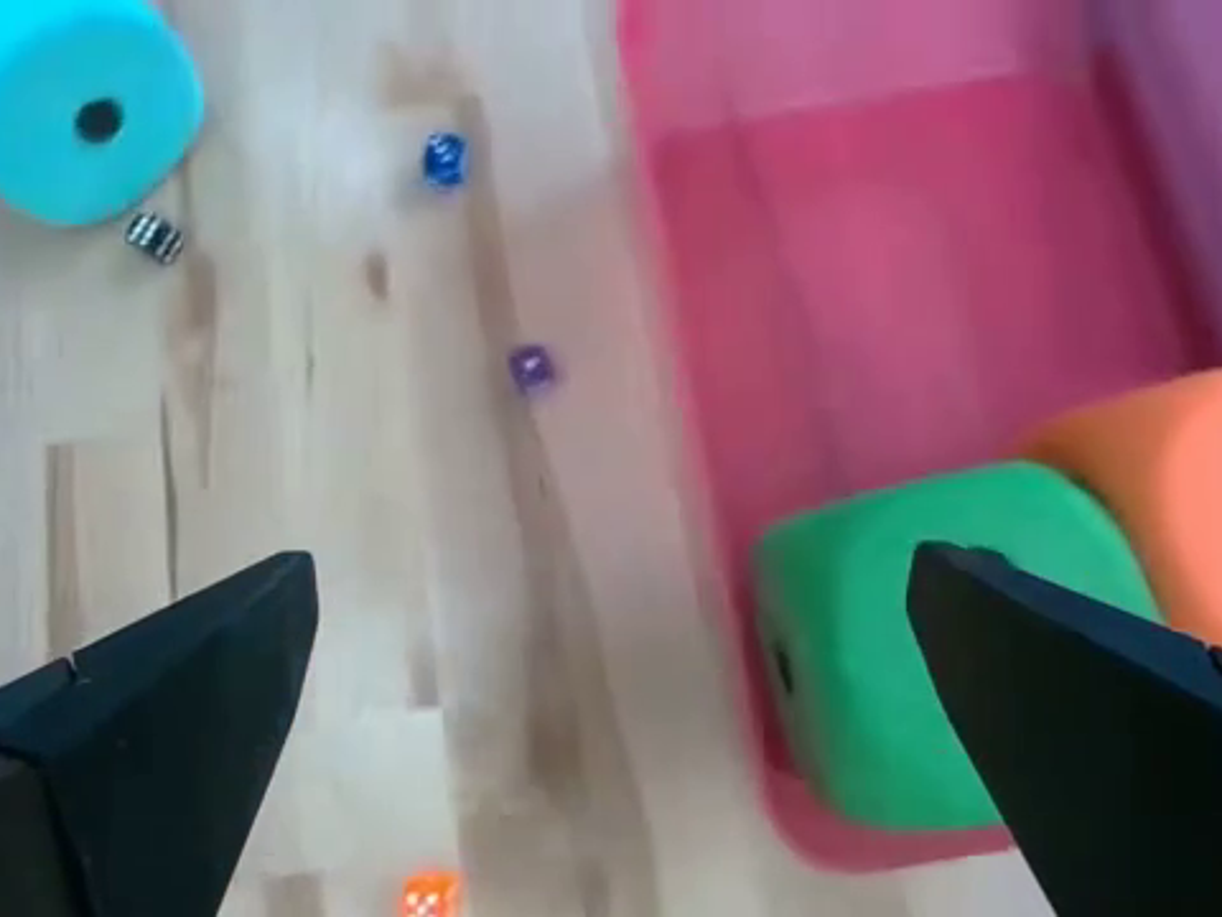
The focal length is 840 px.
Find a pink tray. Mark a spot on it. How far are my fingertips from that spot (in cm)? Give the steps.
Where the fingertips would meet: at (638, 598), depth: about 10.9 cm
Pink tray: at (925, 284), depth: about 29.1 cm
Ahead = object depth - fingertip depth = 29.1 - 10.9 = 18.2 cm
Right of the fingertips: about 11.8 cm
Down from the fingertips: about -7.9 cm
Distance = sqrt(ahead^2 + right^2 + down^2) = sqrt(18.2^2 + 11.8^2 + (-7.9)^2) = 23.1 cm
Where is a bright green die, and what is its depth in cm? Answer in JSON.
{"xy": [884, 765], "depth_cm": 18.4}
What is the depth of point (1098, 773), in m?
0.08
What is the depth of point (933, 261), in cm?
29.3
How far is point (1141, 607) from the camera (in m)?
0.19
